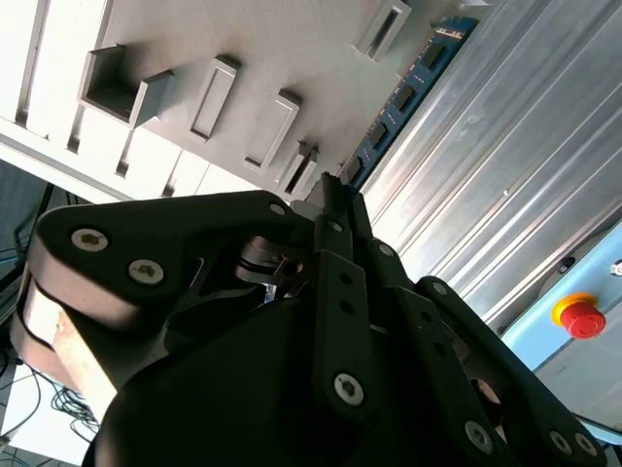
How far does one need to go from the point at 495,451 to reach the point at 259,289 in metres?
0.073

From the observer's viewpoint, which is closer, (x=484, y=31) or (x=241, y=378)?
(x=241, y=378)

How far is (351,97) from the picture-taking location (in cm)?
26.9

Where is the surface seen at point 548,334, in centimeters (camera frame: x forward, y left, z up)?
(33.0, -20.7, -9.0)

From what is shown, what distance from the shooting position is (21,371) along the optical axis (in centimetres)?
155.2

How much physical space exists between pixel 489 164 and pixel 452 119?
1.94 inches

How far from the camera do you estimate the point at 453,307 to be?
117 millimetres

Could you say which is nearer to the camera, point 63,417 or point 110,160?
point 110,160

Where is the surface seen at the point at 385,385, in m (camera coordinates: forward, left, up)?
(0.080, -0.016, -0.032)

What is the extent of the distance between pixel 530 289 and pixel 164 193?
0.338 metres

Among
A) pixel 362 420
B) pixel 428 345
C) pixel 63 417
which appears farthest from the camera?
pixel 63 417

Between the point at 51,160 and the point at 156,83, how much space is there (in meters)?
0.134

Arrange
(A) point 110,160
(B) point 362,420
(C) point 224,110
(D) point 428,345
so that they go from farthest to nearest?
(A) point 110,160
(C) point 224,110
(D) point 428,345
(B) point 362,420

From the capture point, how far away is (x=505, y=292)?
1.172ft

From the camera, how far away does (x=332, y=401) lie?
0.063 metres

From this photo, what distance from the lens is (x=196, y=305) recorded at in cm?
10.0

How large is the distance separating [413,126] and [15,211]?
1.450 meters

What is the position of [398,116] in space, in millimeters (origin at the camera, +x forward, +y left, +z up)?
(156, -36, 46)

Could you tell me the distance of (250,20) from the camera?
0.807 feet

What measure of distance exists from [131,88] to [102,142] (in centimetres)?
5.6

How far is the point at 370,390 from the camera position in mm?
69

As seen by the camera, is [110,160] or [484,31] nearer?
[484,31]

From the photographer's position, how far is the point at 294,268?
11.8cm
